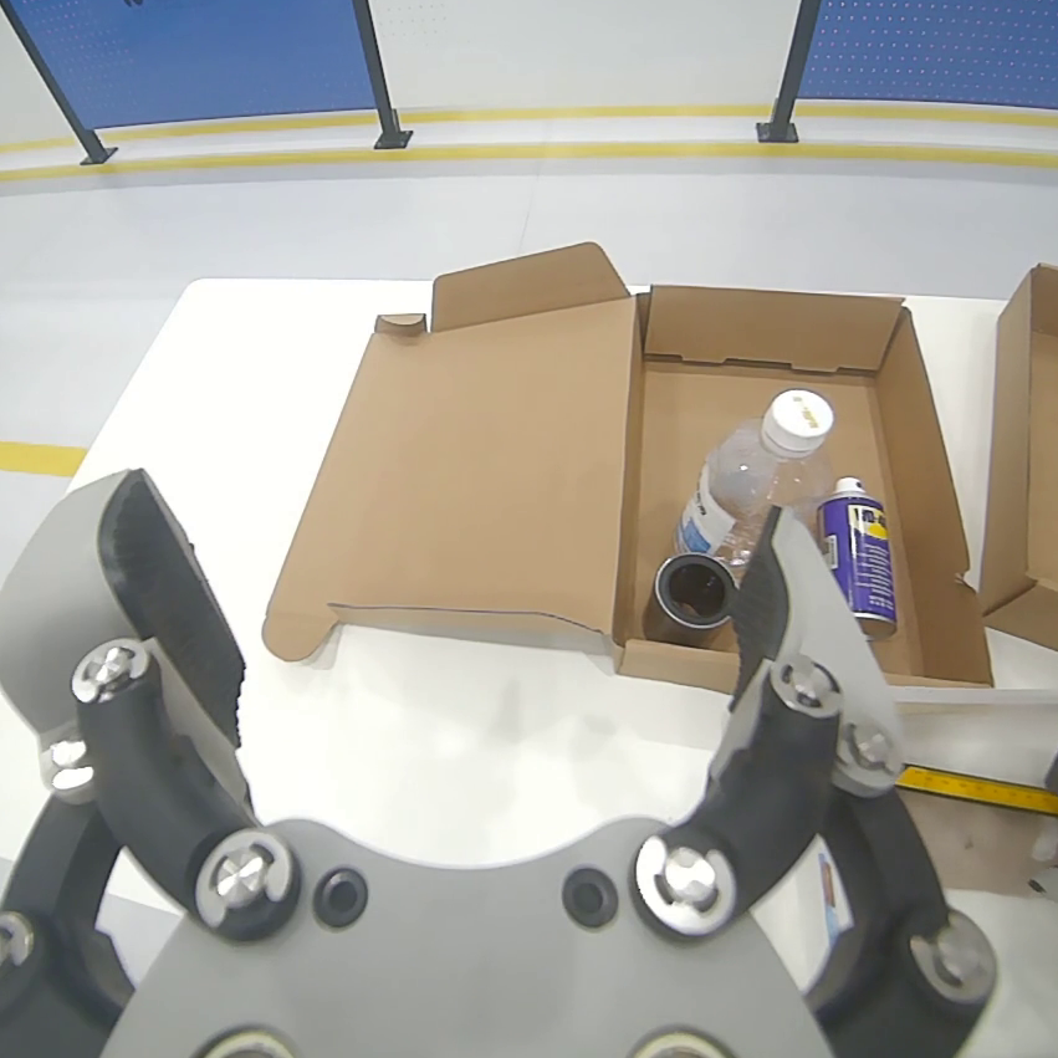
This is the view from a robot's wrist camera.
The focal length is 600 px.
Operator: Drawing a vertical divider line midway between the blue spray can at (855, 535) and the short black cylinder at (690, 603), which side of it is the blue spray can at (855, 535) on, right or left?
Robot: Right.
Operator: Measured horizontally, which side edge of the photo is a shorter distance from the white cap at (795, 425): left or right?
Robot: Right.
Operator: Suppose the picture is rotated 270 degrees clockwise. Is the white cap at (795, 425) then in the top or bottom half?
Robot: Top.
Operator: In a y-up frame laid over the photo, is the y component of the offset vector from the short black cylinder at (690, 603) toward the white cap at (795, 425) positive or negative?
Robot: Positive.
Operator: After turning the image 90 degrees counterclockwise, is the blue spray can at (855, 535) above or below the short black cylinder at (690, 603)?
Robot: Above.
